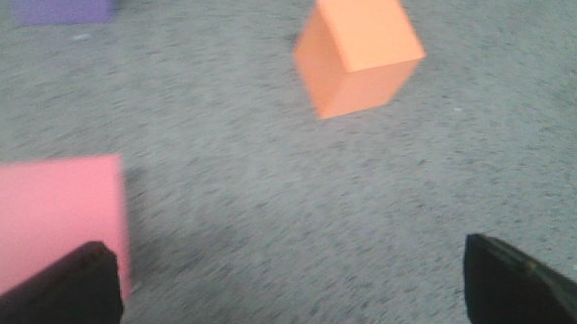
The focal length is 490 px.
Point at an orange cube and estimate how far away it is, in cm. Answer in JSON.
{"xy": [360, 48], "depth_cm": 31.2}
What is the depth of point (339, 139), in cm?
35.5
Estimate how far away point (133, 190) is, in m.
0.299
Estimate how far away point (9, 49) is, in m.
0.314
